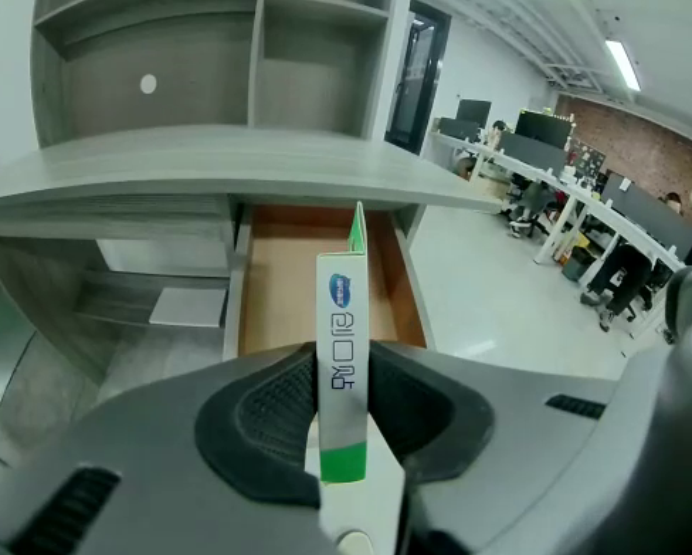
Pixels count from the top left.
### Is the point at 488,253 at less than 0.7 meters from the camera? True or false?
false

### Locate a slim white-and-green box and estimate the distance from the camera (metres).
342,348, 0.10 meters

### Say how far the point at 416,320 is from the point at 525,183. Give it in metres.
3.03

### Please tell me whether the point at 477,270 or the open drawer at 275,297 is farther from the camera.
point at 477,270

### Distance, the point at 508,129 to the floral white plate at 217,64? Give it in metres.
not in the image

